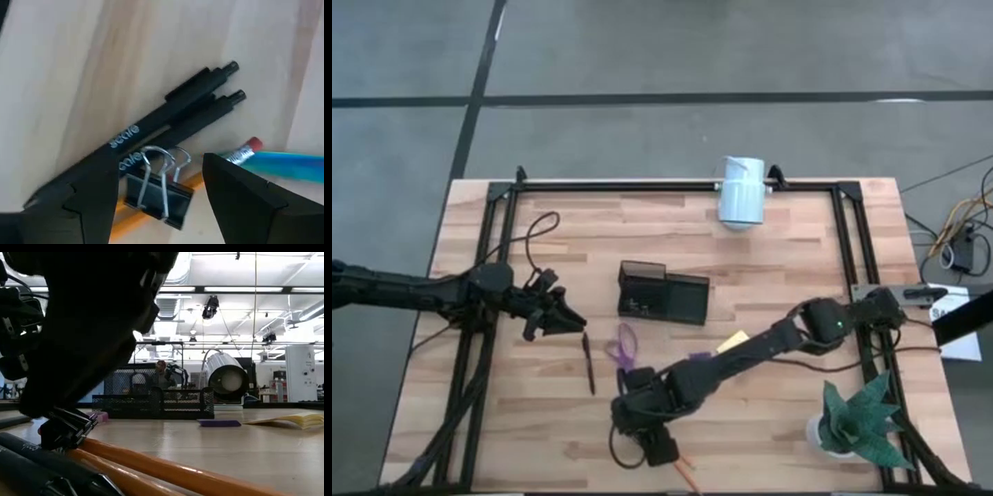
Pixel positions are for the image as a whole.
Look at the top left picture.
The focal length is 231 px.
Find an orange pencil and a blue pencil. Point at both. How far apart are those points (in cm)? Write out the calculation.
Orange pencil: at (245, 147), depth ≈ 11.8 cm
Blue pencil: at (315, 170), depth ≈ 11.5 cm
Difference in the image plane ≈ 3.6 cm
Depth difference = 11.8 − 11.5 = 0.3 cm
Total distance = √(difference in the image plane² + depth difference²) = √(3.6² + 0.3²) = 3.6 cm
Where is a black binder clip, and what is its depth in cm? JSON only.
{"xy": [159, 193], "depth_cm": 11.3}
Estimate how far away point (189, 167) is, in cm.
12.8
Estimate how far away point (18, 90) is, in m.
0.144
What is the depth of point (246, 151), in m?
0.117
